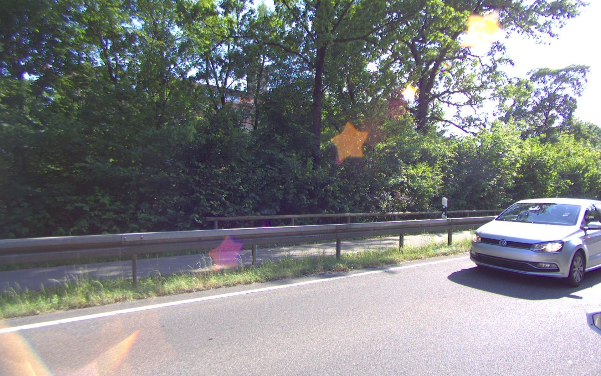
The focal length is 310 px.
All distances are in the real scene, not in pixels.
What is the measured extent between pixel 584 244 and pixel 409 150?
701 centimetres

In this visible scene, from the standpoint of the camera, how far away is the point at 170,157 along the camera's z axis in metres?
8.08

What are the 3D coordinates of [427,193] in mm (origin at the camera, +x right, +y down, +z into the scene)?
(5188, 123, 12864)

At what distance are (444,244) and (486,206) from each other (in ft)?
29.4

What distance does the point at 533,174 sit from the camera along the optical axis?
56.5 ft

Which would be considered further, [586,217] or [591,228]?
[586,217]

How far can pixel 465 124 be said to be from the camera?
79.0 ft

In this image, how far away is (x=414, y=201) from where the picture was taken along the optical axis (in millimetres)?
12487

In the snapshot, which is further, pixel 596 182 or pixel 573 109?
pixel 573 109

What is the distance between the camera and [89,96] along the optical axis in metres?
8.23

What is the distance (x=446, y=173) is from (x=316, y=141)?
751 centimetres

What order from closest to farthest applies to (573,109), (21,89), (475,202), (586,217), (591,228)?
1. (591,228)
2. (586,217)
3. (21,89)
4. (475,202)
5. (573,109)

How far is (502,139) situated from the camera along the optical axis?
50.9 feet

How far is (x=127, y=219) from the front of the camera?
8027 millimetres

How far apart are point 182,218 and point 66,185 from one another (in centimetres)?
264

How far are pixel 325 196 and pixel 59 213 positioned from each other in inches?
290

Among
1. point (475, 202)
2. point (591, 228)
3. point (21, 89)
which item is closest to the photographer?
point (591, 228)

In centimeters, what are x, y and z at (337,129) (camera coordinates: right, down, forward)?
(285, -481, 2555)

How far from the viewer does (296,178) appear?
12094mm

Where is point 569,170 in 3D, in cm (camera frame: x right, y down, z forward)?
(1804, -126, 2084)

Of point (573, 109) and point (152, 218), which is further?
point (573, 109)

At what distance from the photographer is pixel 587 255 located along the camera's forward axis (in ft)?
20.9

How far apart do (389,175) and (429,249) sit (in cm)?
767
